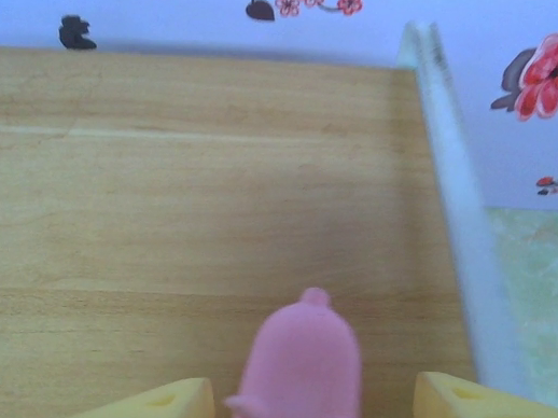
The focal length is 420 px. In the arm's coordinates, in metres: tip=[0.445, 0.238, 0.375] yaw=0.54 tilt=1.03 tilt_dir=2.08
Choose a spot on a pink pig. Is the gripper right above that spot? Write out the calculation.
Pink pig: pixel (300, 386)
Where the gripper would land: (314, 396)
Error right in the picture ≈ -0.003 m
Error up in the picture ≈ 0.003 m
Picture right, in the arm's axes = (cos(yaw), sin(yaw)) = (cos(0.54), sin(0.54)) = (0.858, 0.514)
Picture up, in the arm's axes = (-sin(yaw), cos(yaw)) = (-0.514, 0.858)
Move = error right × picture right + error up × picture up = -0.003 × (0.858, 0.514) + 0.003 × (-0.514, 0.858) = (-0.004, 0.001) m
Goal = tip + move = (0.445, 0.238) + (-0.004, 0.001) = (0.441, 0.239) m
Length of the move = √((-0.004)² + 0.001²) = 0.004 m
Lined up (within 0.02 m)? 0.004 < 0.02, so yes
